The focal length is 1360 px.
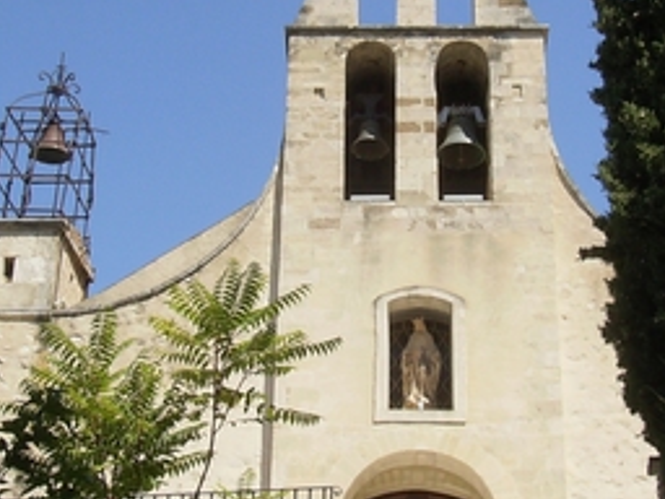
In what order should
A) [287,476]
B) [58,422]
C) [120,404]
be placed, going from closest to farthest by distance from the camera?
[58,422] < [120,404] < [287,476]

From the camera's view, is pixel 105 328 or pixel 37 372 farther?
pixel 105 328

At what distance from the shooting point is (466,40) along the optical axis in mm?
16536

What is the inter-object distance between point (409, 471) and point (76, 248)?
4.90m

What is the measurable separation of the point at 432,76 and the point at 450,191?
1.42m

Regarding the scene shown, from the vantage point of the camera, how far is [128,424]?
328 inches

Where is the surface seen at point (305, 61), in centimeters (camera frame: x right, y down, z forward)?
(-33, -229, 1643)

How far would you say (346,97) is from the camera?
16.8 m

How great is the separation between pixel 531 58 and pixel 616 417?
4457 millimetres

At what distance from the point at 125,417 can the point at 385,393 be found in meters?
6.70

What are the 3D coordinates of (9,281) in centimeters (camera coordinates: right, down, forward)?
(-372, 37, 1564)

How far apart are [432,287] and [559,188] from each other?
211cm

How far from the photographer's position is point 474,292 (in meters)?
15.3

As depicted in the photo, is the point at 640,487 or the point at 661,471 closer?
the point at 661,471

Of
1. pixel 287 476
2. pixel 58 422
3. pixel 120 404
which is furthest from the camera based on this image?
pixel 287 476

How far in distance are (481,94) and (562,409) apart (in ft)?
14.0

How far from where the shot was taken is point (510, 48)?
16.5 metres

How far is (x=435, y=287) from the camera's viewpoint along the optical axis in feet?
50.2

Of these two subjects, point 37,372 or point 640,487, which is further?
point 640,487

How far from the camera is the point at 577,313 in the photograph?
15601 millimetres

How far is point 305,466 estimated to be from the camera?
1435 cm

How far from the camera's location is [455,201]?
1580 cm

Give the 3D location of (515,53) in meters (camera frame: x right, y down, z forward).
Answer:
(2.23, -2.38, 16.43)
